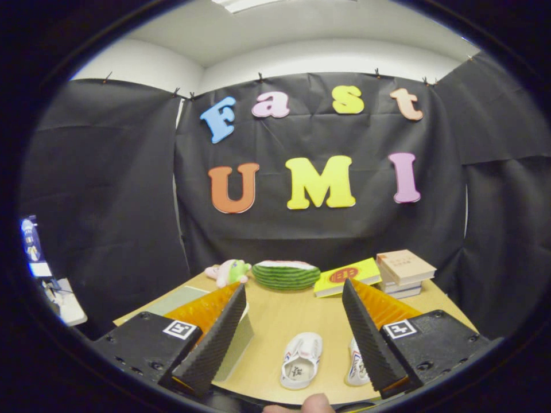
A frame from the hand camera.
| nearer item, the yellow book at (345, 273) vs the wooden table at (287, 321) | wooden table |
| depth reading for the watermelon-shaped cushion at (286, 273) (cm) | 69.0 |
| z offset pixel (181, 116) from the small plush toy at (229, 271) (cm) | 31.1 |
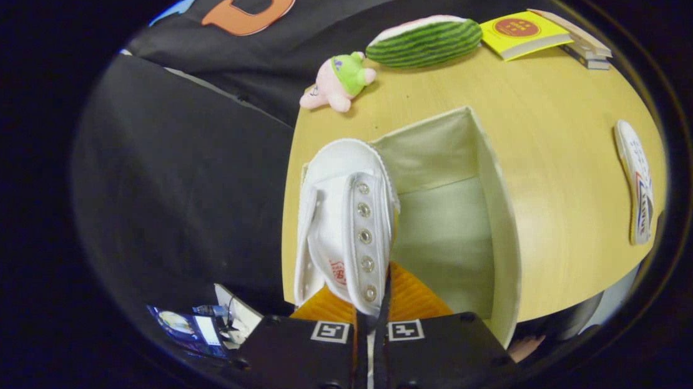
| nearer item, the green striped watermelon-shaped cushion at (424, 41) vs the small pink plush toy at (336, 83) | green striped watermelon-shaped cushion |
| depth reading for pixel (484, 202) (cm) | 23.8 |
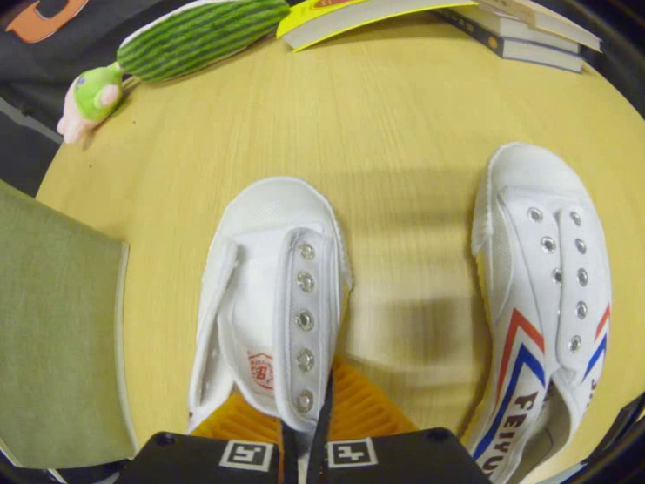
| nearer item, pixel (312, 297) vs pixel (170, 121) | pixel (312, 297) |
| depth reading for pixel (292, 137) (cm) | 22.2 |
